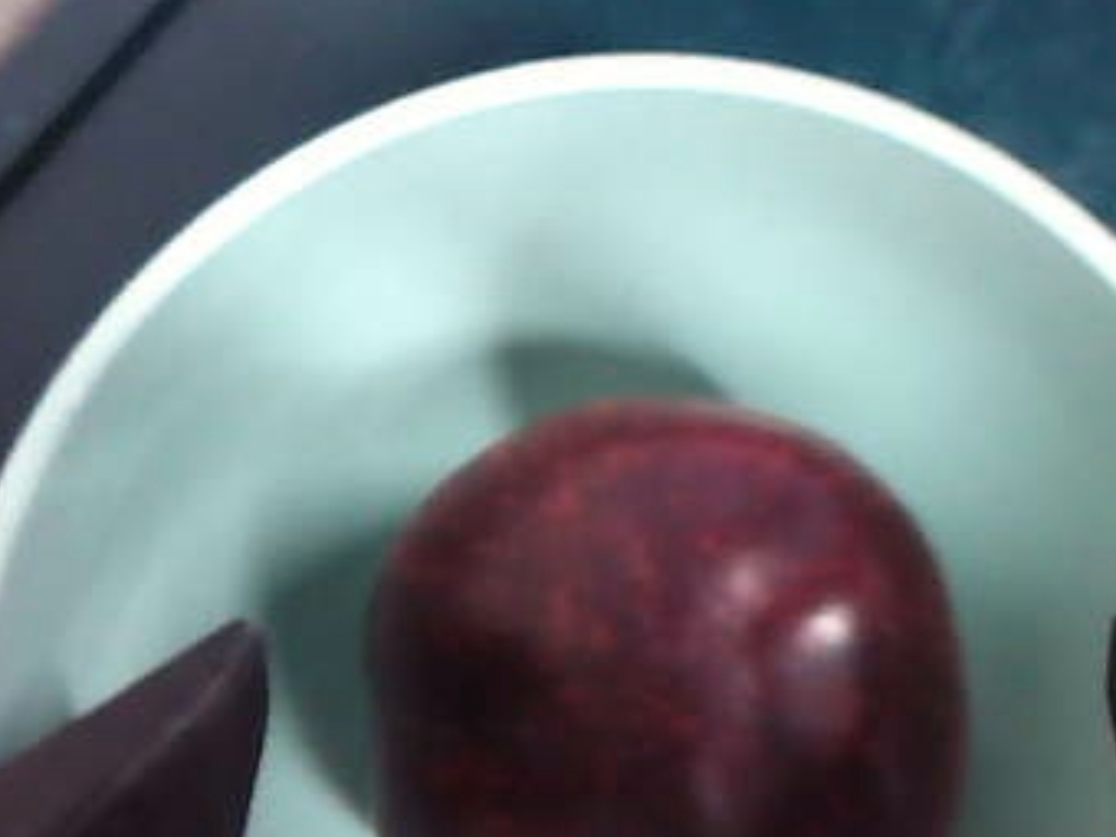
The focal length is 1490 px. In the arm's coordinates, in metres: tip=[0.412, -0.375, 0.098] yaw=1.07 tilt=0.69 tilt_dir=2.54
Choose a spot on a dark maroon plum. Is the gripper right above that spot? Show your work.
Dark maroon plum: at (664, 658)
Going straight down, the gripper lands at: (706, 655)
Gap right in the picture ≈ -0.003 m
Gap up in the picture ≈ -0.001 m
Picture right, in the arm's axes = (cos(yaw), sin(yaw)) = (cos(1.07), sin(1.07)) = (0.480, 0.877)
Picture up, in the arm's axes = (-sin(yaw), cos(yaw)) = (-0.877, 0.480)
Move = gap right * picture right + gap up * picture up = -0.003 * (0.480, 0.877) + (-0.001) * (-0.877, 0.480) = (-0.001, -0.003) m
Target = tip + move = (0.412, -0.375) + (-0.001, -0.003) = (0.411, -0.378) m
Length of the move = sqrt((-0.001)^2 + (-0.003)^2) = 0.003 m
Lined up (within 0.02 m)? 0.003 < 0.02, so yes
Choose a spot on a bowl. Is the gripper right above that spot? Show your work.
Bowl: at (520, 244)
Going straight down, the gripper lands at: (706, 655)
Gap right in the picture ≈ -0.017 m
Gap up in the picture ≈ 0.046 m
Picture right, in the arm's axes = (cos(yaw), sin(yaw)) = (cos(1.07), sin(1.07)) = (0.480, 0.877)
Picture up, in the arm's axes = (-sin(yaw), cos(yaw)) = (-0.877, 0.480)
Move = gap right * picture right + gap up * picture up = -0.017 * (0.480, 0.877) + 0.046 * (-0.877, 0.480) = (-0.049, 0.007) m
Target = tip + move = (0.412, -0.375) + (-0.049, 0.007) = (0.363, -0.368) m
Length of the move = sqrt((-0.049)^2 + 0.007^2) = 0.049 m
Lined up (within 0.02 m)? 0.049 >= 0.02, so no
